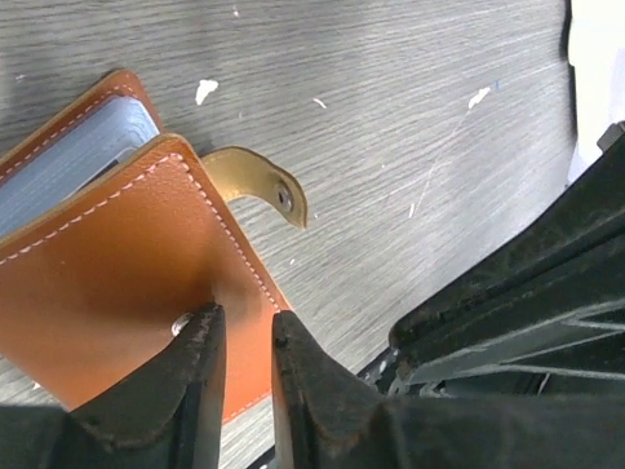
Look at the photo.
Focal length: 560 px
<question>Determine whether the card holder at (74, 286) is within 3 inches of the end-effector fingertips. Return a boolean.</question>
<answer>True</answer>
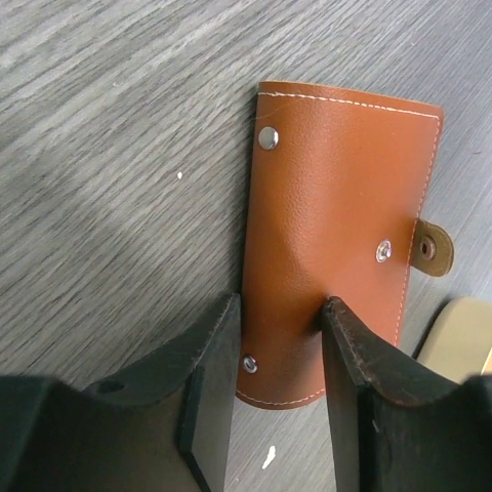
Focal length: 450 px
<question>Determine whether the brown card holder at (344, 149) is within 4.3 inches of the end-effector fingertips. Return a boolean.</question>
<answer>True</answer>
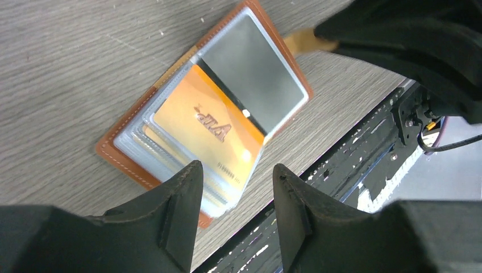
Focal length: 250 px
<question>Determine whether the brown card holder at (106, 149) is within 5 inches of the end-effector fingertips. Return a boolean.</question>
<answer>True</answer>
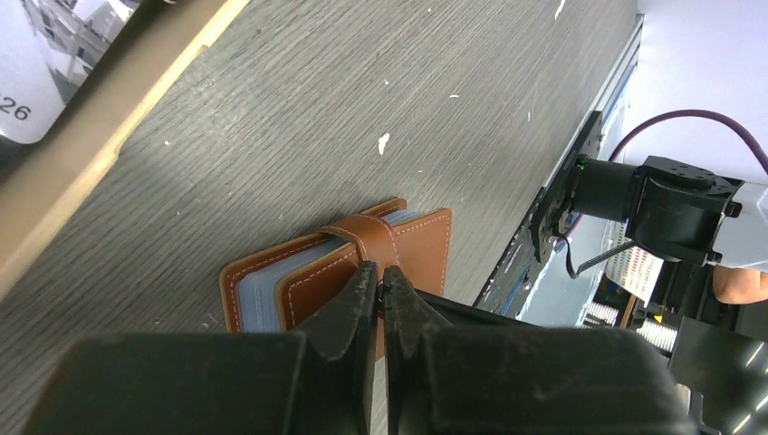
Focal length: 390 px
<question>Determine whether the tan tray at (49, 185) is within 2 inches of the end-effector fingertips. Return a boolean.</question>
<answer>False</answer>
